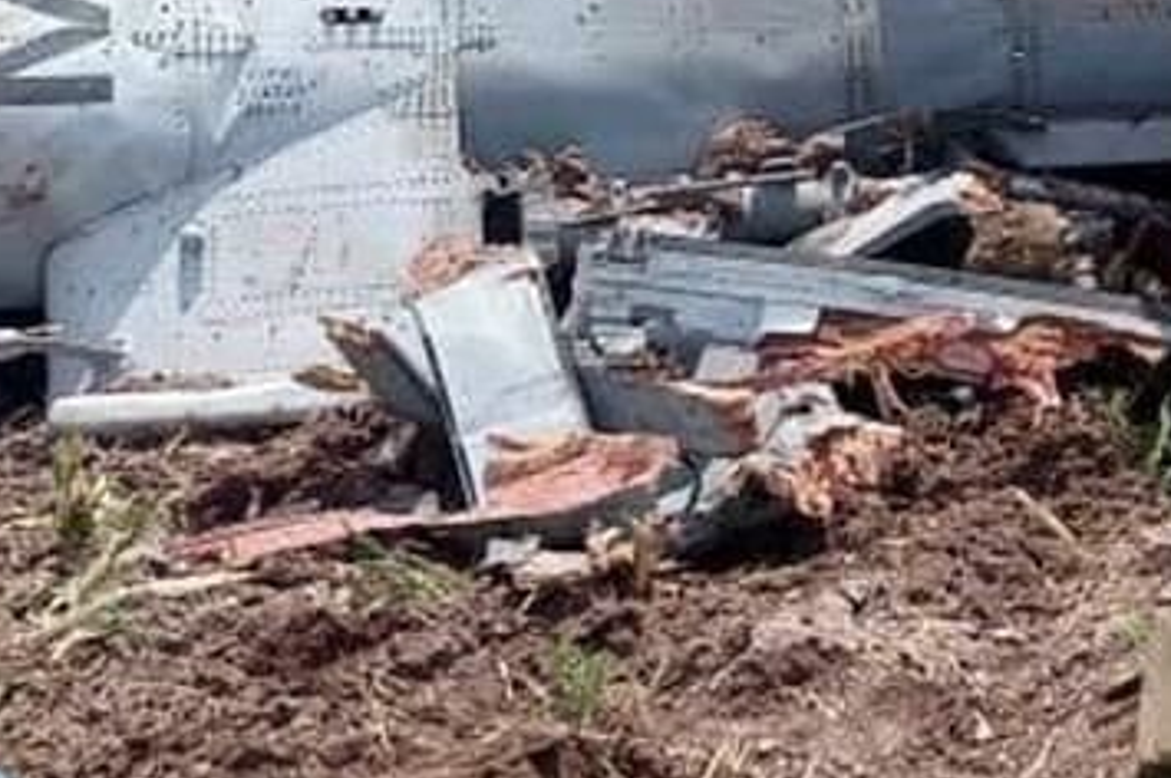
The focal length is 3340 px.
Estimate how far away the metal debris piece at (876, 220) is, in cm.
662.1
